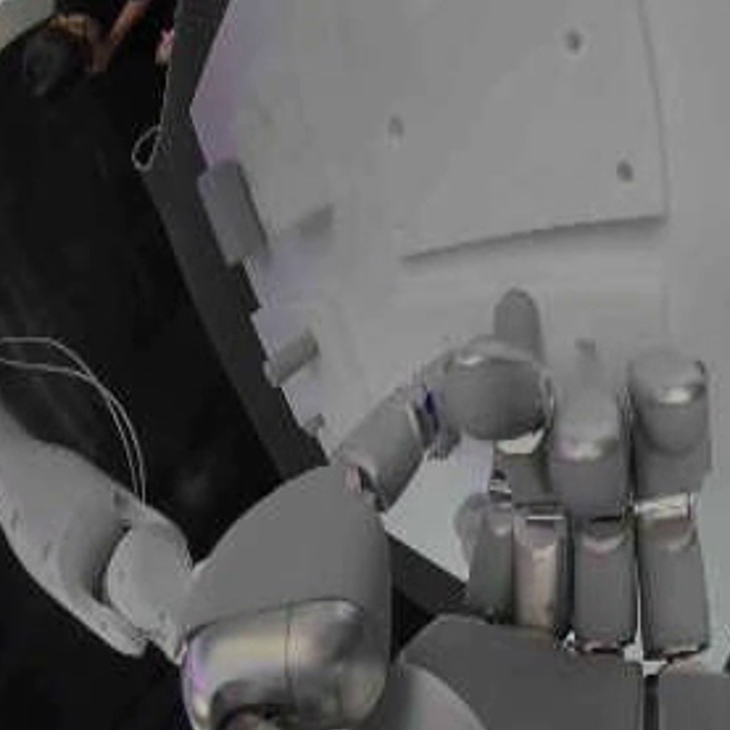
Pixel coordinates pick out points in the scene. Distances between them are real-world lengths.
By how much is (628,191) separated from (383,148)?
0.309ft

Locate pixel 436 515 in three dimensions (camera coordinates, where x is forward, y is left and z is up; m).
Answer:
(0.260, -0.053, -0.092)

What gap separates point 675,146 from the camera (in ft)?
0.211

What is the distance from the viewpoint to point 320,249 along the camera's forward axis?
0.711ft

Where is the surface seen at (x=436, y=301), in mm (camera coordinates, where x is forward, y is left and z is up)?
(151, -30, 22)

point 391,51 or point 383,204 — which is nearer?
point 391,51

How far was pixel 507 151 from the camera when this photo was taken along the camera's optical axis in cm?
9.8

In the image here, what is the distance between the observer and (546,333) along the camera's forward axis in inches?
4.38

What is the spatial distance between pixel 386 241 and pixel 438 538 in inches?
8.04

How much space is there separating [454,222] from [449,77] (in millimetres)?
41

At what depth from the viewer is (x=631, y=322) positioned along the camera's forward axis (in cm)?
8.6

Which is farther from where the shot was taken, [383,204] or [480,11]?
[383,204]

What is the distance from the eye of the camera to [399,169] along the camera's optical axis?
136mm

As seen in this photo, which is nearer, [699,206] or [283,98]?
[699,206]

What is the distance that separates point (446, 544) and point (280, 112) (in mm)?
267

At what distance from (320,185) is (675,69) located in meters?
0.160

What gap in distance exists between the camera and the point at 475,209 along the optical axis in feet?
0.380

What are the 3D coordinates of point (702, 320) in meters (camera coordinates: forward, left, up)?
(0.074, -0.096, 0.014)

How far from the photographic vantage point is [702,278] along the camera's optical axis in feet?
0.230

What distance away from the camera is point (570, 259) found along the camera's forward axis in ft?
0.338

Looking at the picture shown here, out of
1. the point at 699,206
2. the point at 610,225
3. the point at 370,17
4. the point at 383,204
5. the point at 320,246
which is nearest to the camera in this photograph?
the point at 699,206

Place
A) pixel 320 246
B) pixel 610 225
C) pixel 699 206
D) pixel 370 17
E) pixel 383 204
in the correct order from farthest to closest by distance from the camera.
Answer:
pixel 320 246
pixel 383 204
pixel 370 17
pixel 610 225
pixel 699 206

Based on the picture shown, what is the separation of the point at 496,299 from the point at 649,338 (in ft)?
0.179
